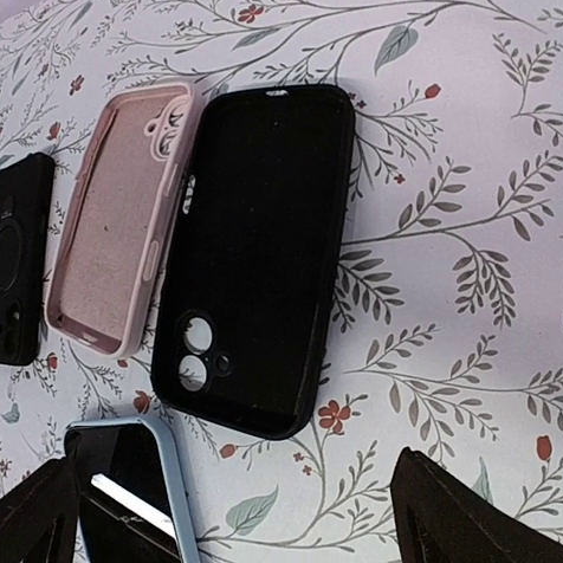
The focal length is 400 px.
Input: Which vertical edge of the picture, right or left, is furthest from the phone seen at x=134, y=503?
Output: Right.
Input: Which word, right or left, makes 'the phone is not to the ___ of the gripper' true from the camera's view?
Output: Right.
